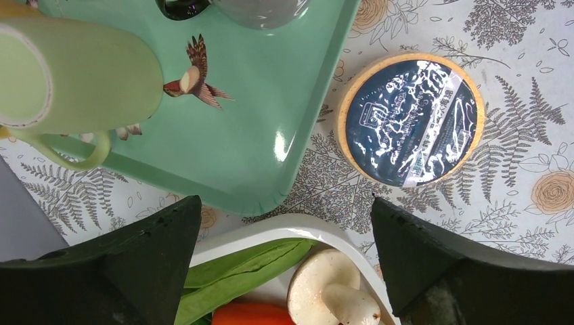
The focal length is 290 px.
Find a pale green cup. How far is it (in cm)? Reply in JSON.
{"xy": [81, 74], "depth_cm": 17.7}
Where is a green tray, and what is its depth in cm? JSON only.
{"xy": [257, 135], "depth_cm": 26.3}
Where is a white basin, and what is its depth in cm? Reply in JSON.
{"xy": [298, 226], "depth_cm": 20.3}
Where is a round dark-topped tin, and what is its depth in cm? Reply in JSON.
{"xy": [411, 122], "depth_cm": 21.5}
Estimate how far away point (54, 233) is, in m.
0.372
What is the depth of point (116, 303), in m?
0.078
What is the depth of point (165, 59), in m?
0.252
